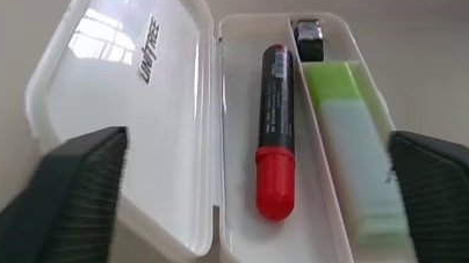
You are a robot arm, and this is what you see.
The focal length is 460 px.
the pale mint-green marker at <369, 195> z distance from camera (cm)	19.3
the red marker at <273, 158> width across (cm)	1.6
